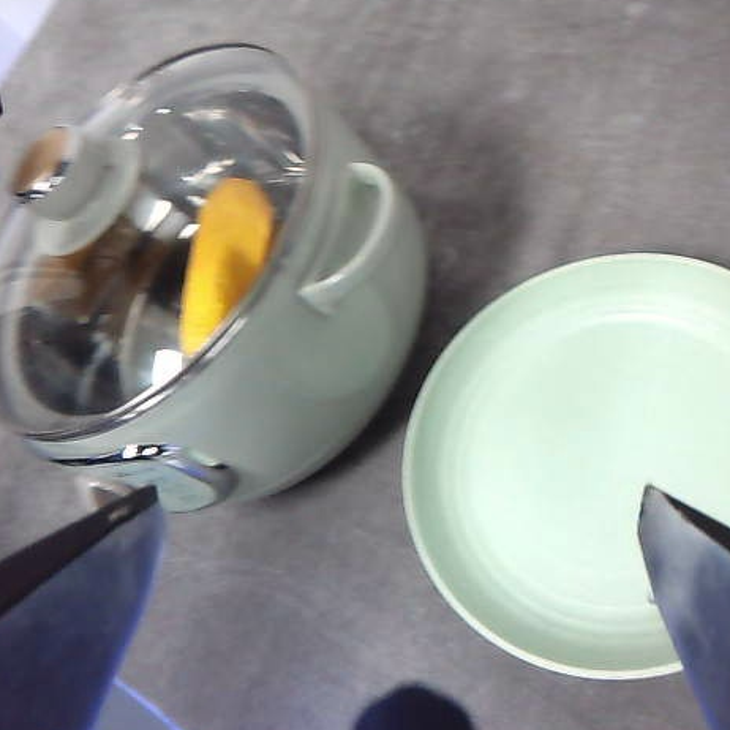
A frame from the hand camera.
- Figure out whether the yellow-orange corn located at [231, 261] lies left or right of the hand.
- Left, that's it.
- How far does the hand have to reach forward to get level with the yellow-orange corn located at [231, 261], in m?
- 0.301 m or so.
